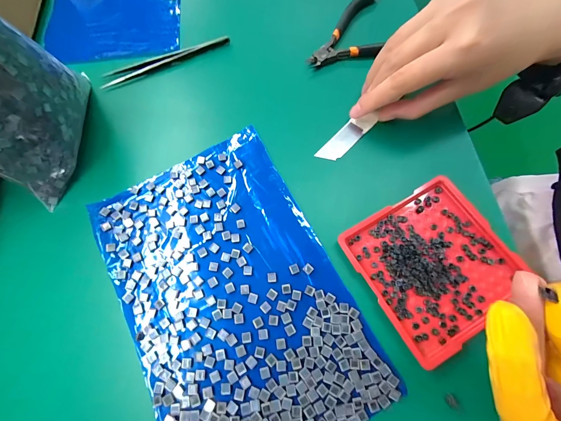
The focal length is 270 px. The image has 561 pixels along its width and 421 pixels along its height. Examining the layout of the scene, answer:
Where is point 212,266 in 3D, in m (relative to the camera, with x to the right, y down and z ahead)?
(-0.051, 0.042, 0.203)

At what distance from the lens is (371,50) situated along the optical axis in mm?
259

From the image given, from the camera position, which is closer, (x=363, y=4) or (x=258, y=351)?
(x=258, y=351)

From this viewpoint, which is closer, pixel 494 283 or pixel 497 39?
pixel 497 39

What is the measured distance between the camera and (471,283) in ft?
0.620

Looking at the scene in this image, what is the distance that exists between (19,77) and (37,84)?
0.012 m

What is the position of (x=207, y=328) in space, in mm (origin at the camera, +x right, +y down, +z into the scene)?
(-51, 83, 188)

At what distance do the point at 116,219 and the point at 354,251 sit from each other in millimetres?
189

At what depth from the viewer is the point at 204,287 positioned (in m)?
0.198

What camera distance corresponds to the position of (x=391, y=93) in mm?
200

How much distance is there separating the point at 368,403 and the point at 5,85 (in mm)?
301

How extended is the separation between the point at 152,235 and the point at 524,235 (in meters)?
0.385

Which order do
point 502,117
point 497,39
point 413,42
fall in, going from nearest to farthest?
point 497,39, point 413,42, point 502,117

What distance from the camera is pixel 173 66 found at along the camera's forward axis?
276mm

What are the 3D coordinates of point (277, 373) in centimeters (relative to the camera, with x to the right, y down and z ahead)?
(-0.2, 10.7, 17.7)

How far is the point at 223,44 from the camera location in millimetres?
275

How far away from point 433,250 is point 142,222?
225 mm

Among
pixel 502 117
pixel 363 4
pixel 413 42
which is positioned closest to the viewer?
pixel 413 42

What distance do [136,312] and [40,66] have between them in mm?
188

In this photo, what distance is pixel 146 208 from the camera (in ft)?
0.724

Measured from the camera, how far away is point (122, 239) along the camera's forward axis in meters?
0.212

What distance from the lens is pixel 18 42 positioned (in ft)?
0.585

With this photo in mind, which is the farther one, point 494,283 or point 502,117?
point 502,117
